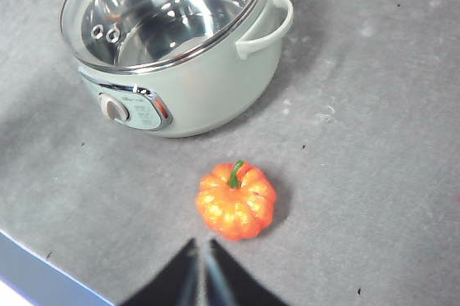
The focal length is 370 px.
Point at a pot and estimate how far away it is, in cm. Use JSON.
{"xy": [196, 85], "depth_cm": 38.1}
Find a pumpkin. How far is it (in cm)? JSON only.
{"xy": [235, 201], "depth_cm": 36.5}
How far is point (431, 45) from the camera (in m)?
0.44
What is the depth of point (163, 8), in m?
0.53
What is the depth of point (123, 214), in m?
0.45
